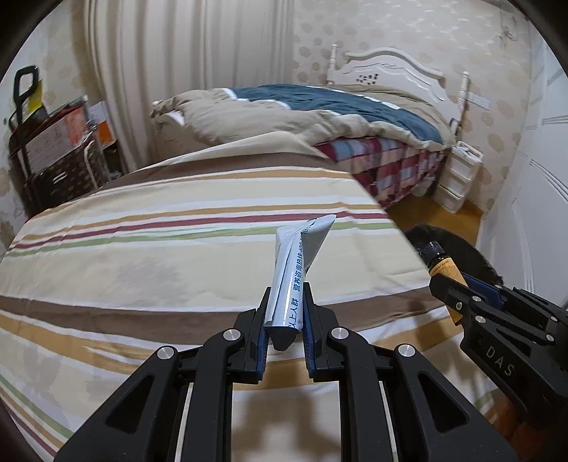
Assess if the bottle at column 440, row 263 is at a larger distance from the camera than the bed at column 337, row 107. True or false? false
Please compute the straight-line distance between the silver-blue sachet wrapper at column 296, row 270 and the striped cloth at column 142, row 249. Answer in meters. approximately 0.200 m
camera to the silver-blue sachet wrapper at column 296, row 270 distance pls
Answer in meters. approximately 0.101 m
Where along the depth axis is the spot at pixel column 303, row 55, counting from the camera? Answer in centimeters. approximately 189.7 cm
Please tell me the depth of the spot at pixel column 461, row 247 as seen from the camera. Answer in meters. approximately 0.361 m
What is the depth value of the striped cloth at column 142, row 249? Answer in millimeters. approximately 210 mm
